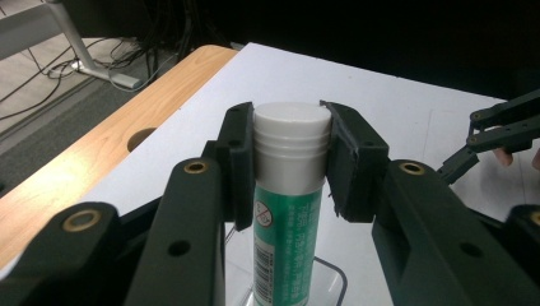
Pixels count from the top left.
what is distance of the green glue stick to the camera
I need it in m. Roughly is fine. approximately 0.09 m
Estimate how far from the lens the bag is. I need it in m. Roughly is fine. not in the image
